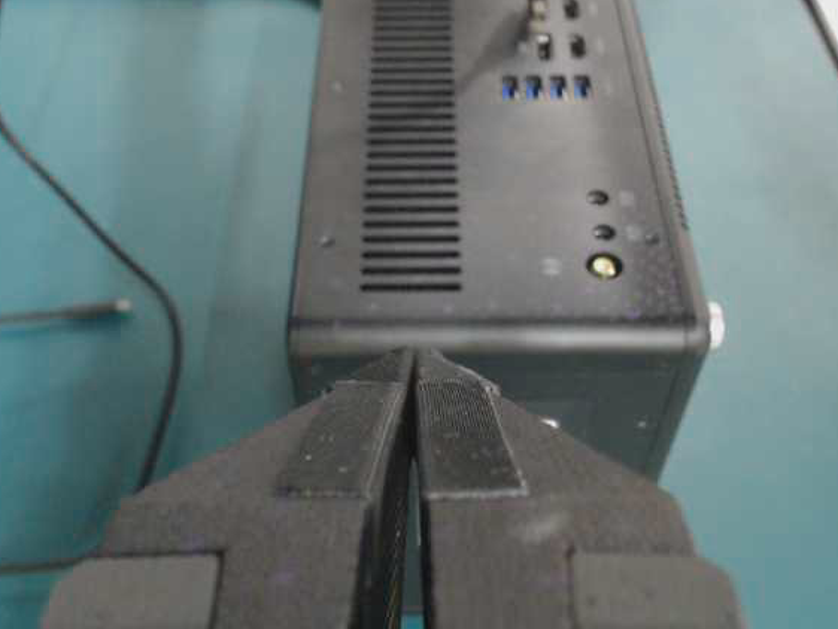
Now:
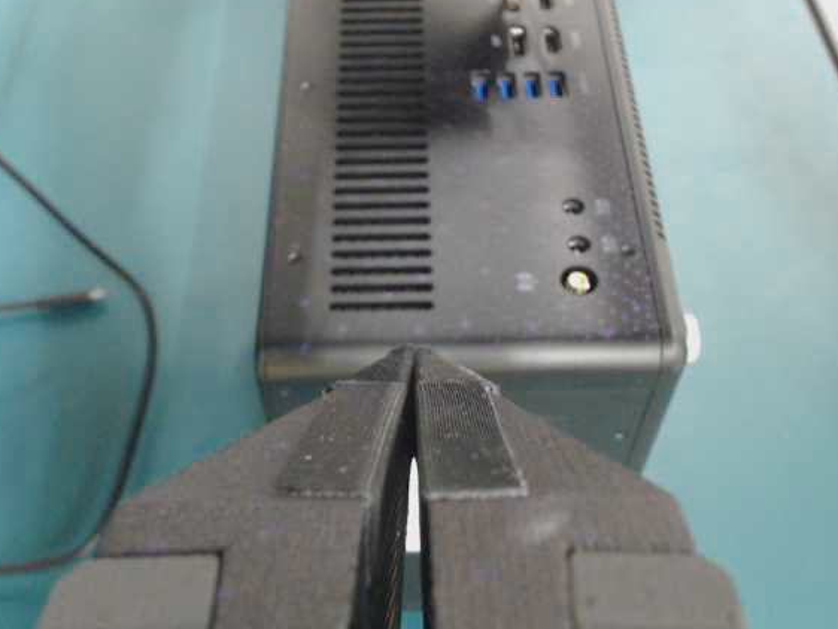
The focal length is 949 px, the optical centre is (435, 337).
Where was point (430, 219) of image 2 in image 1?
[458, 208]
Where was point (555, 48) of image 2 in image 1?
[580, 54]
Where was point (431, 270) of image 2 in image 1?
[460, 255]
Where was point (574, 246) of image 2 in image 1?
[599, 234]
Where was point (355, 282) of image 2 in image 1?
[386, 265]
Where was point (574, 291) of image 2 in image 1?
[600, 276]
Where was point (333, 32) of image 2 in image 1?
[365, 37]
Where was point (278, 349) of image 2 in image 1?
[309, 328]
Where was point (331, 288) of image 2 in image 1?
[362, 270]
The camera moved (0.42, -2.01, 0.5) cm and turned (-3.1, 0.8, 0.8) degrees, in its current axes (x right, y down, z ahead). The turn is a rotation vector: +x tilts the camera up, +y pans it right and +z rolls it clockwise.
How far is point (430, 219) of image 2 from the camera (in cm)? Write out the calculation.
In image 1: (458, 208)
Lens distortion: small
With the camera's turn undone = (458, 208) rotated by (3.1, -0.8, -0.8) degrees = (443, 155)
Parallax in y = 155 − 219 = -64 px
Pixels from centre = 155 − 337 = -182 px
Depth = (focal length × move down − pixels from centre × move ahead) / parallax = (949 × (-2.01) − (-182) × 0.5) / (-64) = (-1907.49 − (-91)) / (-64) = -1816.49 / (-64) = 28.4 cm
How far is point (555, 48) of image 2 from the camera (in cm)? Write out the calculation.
In image 1: (580, 54)
Lens distortion: small
With the camera's turn undone = (580, 54) rotated by (3.1, -0.8, -0.8) degrees = (565, -4)
Parallax in y = -4 − 48 = -52 px
Pixels from centre = -4 − 337 = -341 px
Depth = (focal length × move down − pixels from centre × move ahead) / parallax = (949 × (-2.01) − (-341) × 0.5) / (-52) = (-1907.49 − (-170.5)) / (-52) = -1736.99 / (-52) = 33.4 cm
